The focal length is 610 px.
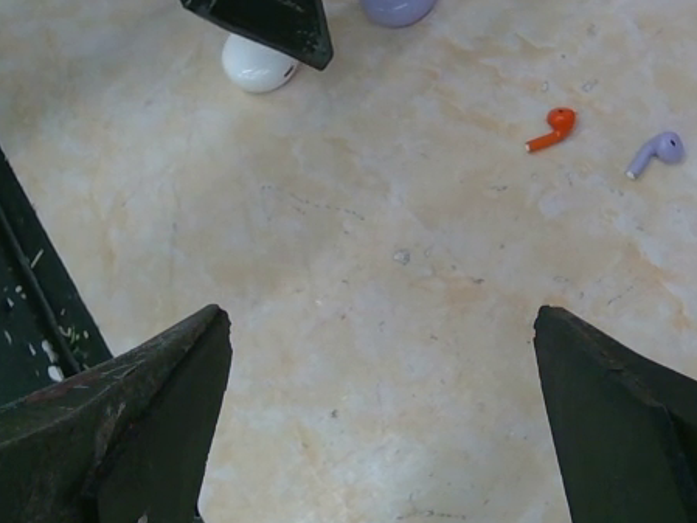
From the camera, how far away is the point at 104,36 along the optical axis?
1.444 ft

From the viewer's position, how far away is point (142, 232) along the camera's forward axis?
383 millimetres

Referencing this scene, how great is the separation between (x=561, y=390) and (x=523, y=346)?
0.184 m

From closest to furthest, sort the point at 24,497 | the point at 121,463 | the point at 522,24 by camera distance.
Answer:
1. the point at 24,497
2. the point at 121,463
3. the point at 522,24

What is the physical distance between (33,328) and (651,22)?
0.409 metres

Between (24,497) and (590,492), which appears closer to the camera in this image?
(24,497)

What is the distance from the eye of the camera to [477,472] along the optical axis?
29.2 centimetres

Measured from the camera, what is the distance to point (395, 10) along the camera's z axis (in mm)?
361

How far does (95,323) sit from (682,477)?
1.164 ft

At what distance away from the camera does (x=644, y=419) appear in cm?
8.4

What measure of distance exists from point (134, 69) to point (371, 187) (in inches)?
7.77

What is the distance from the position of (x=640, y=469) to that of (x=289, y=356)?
0.260 m

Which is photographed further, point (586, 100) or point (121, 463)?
point (586, 100)

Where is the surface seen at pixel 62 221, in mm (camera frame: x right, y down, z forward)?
(-181, -26, 401)

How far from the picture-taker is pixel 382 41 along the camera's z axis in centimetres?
37.8

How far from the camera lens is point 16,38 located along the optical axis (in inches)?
18.21

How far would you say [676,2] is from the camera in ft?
1.093

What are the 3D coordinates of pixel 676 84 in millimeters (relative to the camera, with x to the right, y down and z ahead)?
(183, -99, 320)

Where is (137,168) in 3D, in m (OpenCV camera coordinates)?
(-0.134, -0.060, 0.398)

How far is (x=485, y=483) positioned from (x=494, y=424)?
0.028 metres

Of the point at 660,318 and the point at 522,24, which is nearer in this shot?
the point at 660,318

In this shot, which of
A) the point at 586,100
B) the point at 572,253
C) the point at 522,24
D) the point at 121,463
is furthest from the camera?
the point at 522,24

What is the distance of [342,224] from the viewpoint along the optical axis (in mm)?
349
